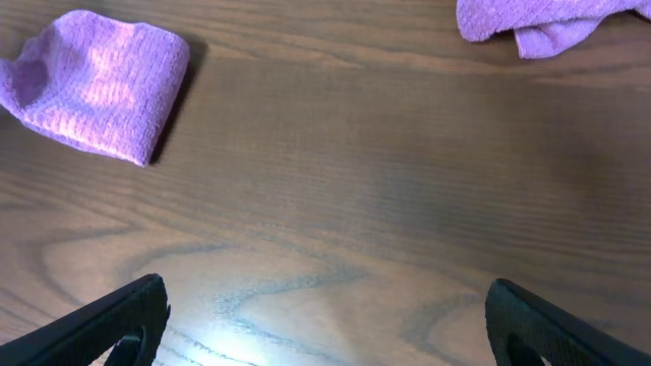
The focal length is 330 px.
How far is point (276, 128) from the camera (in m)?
0.294
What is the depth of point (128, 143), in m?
0.283
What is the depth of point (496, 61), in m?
0.283
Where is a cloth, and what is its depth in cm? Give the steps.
Pixel: (94, 76)
Edge pixels: (21, 53), (170, 107)
Size in the image = √((170 − 21)² + (107 − 53)²) = 158 px
Physical size ≈ 15.0 cm
Depth = focal length × physical size / size in the image = 330 × 15.0 / 158 = 31.3 cm
